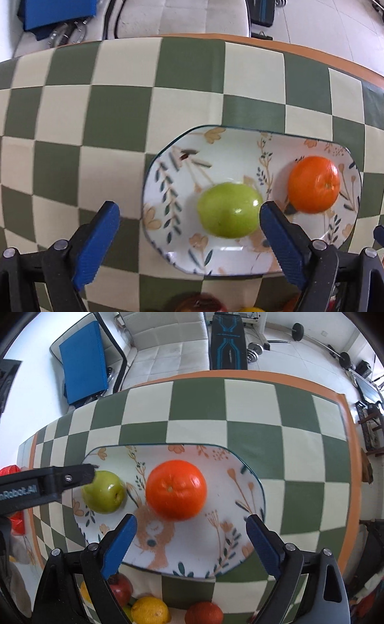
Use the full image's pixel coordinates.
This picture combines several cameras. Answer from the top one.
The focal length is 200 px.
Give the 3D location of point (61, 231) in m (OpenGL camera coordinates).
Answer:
(-0.172, -0.102, -0.213)

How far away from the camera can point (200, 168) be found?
0.695 feet

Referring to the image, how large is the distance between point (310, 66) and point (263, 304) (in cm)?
35.0

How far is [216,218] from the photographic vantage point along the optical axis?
7.23 inches

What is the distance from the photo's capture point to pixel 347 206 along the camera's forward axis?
0.21m

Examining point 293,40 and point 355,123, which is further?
point 293,40

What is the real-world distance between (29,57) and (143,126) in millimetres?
235

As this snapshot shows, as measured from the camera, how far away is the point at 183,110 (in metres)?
0.22

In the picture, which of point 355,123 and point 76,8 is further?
point 76,8

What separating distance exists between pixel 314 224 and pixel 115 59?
0.33m

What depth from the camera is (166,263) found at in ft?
0.72

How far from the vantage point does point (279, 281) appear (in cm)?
22.5

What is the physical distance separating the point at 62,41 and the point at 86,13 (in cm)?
12.6

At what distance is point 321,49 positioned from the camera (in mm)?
1002

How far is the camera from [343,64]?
0.24m

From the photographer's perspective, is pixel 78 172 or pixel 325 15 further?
pixel 325 15

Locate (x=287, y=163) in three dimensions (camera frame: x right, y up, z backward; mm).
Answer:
(111, -9, -216)
